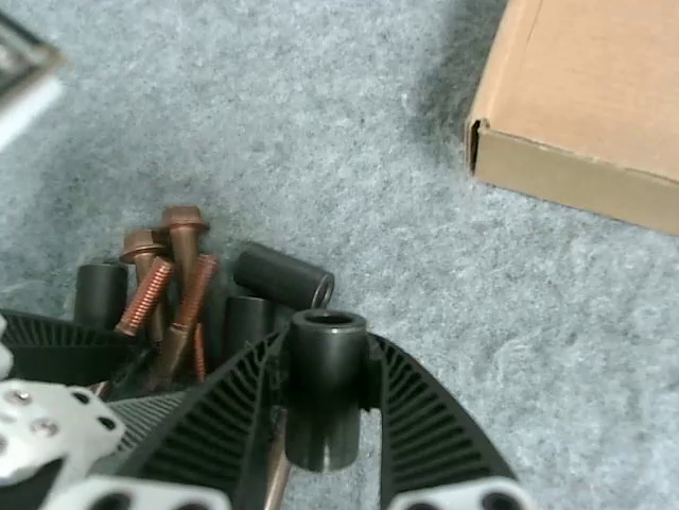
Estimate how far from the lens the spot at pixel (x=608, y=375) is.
0.153 m.
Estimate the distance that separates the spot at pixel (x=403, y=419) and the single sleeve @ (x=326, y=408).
0.027 m.
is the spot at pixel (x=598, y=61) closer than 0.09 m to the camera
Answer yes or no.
No.
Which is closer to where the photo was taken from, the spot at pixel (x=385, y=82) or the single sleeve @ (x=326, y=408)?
The single sleeve @ (x=326, y=408).
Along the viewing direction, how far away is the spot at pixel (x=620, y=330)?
0.156 m.
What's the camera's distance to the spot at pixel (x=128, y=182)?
0.206 m.
